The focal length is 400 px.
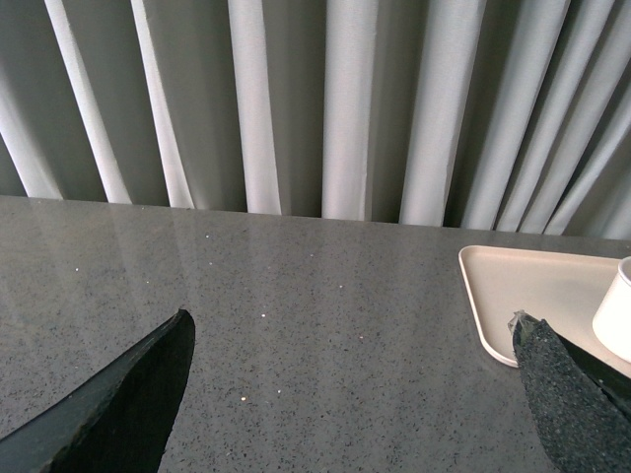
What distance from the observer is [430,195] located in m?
0.624

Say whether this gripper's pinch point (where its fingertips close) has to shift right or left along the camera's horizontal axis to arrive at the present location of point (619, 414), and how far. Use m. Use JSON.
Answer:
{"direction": "right", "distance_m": 0.044}

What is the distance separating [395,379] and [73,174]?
2.188 ft

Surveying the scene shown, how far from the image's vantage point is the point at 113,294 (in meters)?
0.487

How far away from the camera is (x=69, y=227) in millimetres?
634

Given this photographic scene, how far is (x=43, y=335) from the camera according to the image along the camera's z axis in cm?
42.6

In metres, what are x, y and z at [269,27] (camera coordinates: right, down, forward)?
(-0.057, -0.275, 0.500)

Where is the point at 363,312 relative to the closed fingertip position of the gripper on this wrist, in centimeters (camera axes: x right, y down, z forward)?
(4.9, 6.2, 36.2)

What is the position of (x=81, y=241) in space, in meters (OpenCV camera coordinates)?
(-0.355, 0.000, 0.595)

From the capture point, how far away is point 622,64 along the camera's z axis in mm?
472

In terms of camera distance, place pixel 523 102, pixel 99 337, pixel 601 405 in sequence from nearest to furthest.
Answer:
pixel 601 405 < pixel 99 337 < pixel 523 102

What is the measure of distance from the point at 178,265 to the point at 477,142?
47.5 centimetres

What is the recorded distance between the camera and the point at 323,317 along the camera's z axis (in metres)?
0.455

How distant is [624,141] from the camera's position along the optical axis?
545 millimetres

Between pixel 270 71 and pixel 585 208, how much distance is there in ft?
1.756

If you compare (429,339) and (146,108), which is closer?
(429,339)

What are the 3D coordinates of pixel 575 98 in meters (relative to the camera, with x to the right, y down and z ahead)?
(0.341, -0.189, 0.509)

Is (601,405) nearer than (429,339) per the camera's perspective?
Yes

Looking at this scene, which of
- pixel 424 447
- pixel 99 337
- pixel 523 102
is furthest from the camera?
pixel 523 102

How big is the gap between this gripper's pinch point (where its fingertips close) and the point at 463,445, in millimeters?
293

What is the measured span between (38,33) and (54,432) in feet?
2.367

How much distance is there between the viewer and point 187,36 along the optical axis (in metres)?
0.537

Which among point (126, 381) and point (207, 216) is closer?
point (126, 381)

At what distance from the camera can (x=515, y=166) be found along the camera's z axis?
1.933ft

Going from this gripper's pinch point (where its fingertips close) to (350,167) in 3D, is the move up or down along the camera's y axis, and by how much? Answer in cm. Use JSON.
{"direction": "up", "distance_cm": 13.6}

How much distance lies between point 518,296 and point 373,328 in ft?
0.665

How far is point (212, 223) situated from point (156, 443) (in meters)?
0.588
